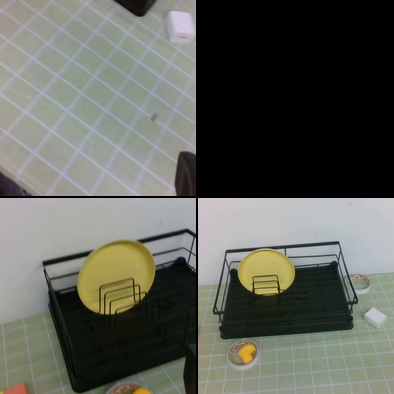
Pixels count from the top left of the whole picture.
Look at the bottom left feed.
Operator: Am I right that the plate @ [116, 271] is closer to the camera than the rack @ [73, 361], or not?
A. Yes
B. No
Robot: B. No
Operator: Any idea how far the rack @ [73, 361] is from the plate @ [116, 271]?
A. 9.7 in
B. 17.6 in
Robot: A. 9.7 in
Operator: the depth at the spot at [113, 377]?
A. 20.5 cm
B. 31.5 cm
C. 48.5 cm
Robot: C. 48.5 cm
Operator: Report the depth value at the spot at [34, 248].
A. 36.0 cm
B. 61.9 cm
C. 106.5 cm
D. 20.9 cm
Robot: B. 61.9 cm
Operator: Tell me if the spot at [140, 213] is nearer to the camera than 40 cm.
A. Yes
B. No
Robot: B. No
